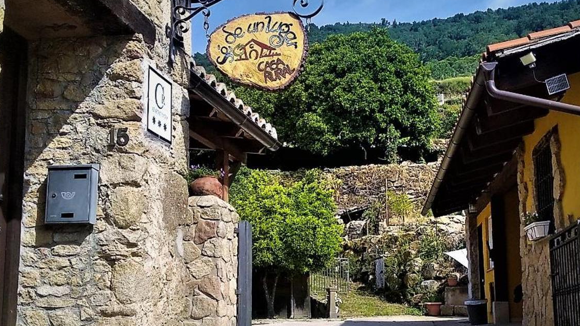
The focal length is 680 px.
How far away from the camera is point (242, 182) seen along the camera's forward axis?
23809mm

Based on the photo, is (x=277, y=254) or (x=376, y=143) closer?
(x=277, y=254)

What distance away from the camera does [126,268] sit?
14.6ft

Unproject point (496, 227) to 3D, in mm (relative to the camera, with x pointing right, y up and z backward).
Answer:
(4264, -1336, -13608)

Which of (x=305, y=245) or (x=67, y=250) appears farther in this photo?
(x=305, y=245)

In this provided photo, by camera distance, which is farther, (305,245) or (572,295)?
(305,245)

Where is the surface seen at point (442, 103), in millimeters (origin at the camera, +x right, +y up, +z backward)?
(9412, 3690, -41348)

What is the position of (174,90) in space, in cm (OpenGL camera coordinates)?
(-88, 55, -539)

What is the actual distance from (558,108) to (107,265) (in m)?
4.29

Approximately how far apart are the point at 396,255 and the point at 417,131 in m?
11.0

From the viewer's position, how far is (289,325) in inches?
633

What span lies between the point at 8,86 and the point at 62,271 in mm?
1296

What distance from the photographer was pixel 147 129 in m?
4.77

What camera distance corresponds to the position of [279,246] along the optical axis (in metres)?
20.2

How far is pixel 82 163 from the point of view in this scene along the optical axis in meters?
4.58

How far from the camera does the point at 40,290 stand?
451cm

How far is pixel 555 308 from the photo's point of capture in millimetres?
7717

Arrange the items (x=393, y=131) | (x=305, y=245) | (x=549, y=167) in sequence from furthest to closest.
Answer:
(x=393, y=131) → (x=305, y=245) → (x=549, y=167)

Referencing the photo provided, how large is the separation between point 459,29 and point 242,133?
6456 cm

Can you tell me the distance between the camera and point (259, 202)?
2197cm

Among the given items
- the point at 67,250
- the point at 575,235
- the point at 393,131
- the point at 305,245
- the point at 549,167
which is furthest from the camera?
the point at 393,131

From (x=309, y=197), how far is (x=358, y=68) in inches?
489

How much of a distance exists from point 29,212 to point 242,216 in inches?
661
